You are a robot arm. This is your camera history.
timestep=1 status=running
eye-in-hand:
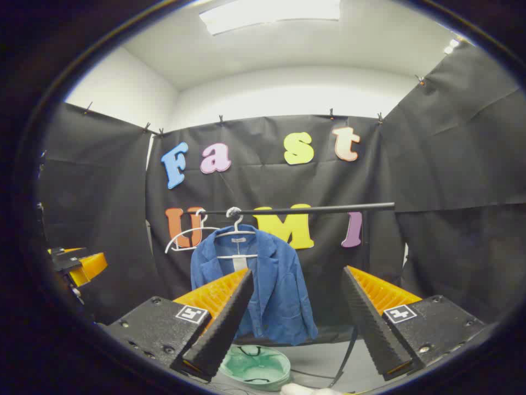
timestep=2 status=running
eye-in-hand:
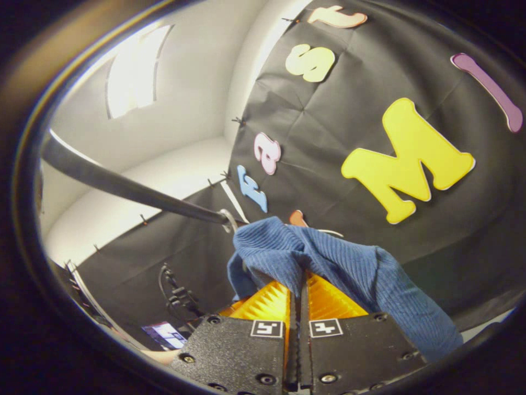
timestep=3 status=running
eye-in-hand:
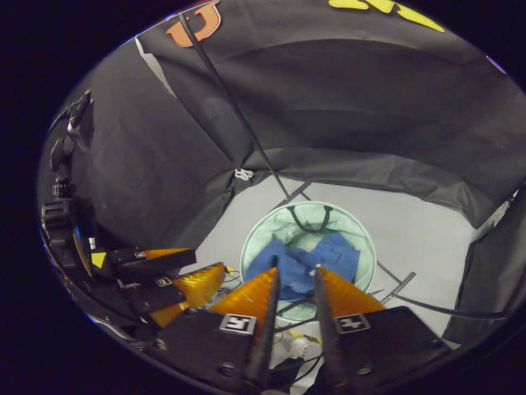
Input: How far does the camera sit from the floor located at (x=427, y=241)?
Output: 43.7 cm.
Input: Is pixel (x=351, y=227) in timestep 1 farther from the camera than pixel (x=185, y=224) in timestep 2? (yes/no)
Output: No.
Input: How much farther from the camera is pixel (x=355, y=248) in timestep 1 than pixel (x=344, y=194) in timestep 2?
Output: 40.2 cm.
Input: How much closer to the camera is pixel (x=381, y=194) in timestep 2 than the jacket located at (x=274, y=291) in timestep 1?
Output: 11.7 cm.
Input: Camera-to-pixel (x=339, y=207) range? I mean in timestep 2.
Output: 60.6 cm.
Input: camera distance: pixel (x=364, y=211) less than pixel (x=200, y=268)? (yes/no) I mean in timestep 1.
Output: Yes.
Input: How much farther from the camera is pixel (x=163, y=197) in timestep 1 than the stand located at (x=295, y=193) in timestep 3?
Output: 35.0 cm.
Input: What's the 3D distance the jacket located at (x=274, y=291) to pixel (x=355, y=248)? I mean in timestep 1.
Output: 69.6 cm.
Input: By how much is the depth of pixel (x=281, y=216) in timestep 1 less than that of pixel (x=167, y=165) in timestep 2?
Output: 113.6 cm.
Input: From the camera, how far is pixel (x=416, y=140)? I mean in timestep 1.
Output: 64.2 cm.
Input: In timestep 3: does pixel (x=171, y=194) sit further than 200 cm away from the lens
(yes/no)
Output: No.
